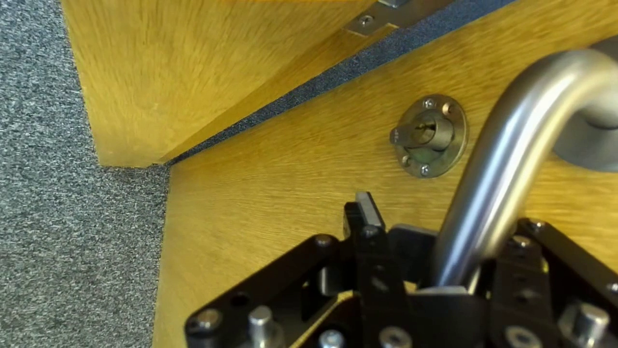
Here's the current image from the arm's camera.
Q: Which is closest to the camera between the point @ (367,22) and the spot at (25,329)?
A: The point @ (367,22), it seems.
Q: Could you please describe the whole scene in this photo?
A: A black gripper with metal screws is at a curved, brushed metal handle on a light wooden door. A round metal lock fitting is mounted on the door near the handle. Another wooden panel and a grey, speckled carpet are also in view.
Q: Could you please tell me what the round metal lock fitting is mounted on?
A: On the wooden door
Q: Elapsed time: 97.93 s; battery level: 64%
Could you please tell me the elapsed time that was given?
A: The elapsed time given is 97.93 s.
